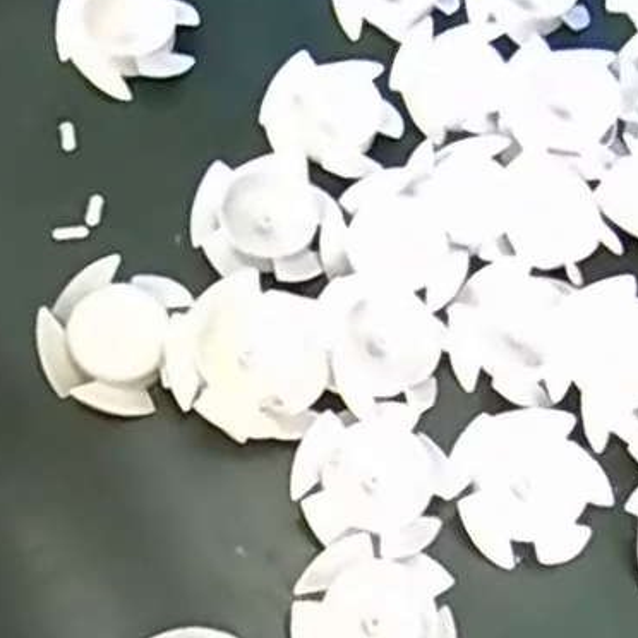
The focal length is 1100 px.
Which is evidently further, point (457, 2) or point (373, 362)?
point (457, 2)

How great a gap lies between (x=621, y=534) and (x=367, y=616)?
73 mm

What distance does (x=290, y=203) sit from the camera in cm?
32.1

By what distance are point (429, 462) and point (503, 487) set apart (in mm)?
21

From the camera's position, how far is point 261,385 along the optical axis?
0.939 feet

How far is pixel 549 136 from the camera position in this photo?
323 mm

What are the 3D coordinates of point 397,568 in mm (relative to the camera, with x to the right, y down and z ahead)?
(19, 62, 277)

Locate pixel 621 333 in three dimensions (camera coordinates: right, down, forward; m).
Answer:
(0.083, 0.004, 0.303)

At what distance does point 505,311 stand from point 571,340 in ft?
0.066

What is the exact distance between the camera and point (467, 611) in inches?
11.26

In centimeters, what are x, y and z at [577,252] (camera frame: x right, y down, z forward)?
(7.5, -1.9, 31.7)

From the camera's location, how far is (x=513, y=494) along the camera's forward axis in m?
0.296

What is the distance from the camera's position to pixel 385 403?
29.5 cm

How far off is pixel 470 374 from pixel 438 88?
92 mm

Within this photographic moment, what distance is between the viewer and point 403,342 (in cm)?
30.1

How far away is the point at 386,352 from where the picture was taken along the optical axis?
11.77 inches

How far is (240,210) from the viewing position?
0.315 metres

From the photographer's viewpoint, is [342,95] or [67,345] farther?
[342,95]

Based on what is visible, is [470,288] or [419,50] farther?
[419,50]

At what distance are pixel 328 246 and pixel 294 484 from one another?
6.7cm
